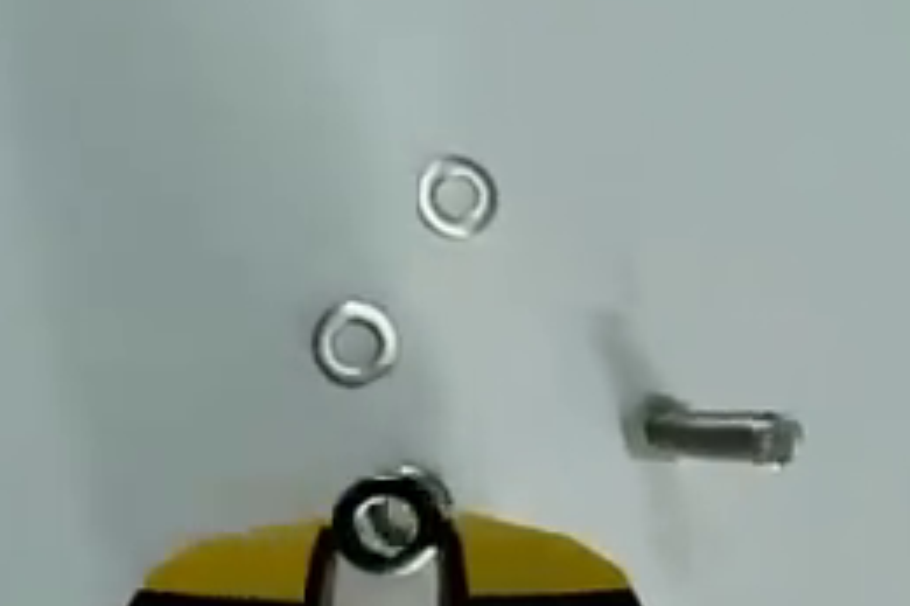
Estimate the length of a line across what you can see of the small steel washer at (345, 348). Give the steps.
Real span: about 1.9 cm
Edges: (319, 366), (389, 320)
Span in pixels = sqrt((389 - 319)^2 + (366 - 320)^2) = 84 px
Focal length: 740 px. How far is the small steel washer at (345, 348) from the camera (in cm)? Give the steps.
Depth = focal length * real span / span in pixels = 740 * 1.9 / 84 = 16.7 cm
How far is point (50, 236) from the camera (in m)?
0.177
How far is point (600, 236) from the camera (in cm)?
17.2
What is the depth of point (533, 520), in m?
0.155
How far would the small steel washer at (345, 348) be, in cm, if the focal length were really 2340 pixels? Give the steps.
Depth = focal length * real span / span in pixels = 2340 * 1.9 / 84 = 52.9 cm
